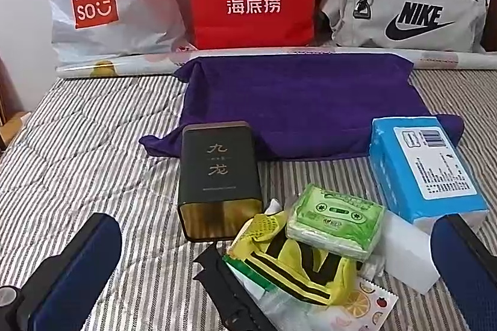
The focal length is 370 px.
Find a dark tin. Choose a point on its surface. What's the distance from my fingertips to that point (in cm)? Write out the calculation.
Where the fingertips would meet: at (276, 208), depth ≈ 13.1 cm
Dark tin: at (219, 178), depth ≈ 34.8 cm
Forward = object depth - fingertip depth = 34.8 - 13.1 = 21.7 cm
Right of the fingertips ≈ -5.5 cm
Down from the fingertips ≈ 2.9 cm
Distance = √(forward² + right² + down²) = √(21.7² + (-5.5)² + 2.9²) = 22.6 cm
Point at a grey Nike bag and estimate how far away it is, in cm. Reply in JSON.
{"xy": [403, 11], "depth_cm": 64.4}
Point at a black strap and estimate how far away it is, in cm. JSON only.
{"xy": [240, 303], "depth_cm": 29.2}
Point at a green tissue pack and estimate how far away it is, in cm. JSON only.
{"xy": [335, 222], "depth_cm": 29.4}
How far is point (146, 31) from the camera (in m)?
0.606
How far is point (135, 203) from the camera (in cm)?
40.0
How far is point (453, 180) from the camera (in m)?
0.352
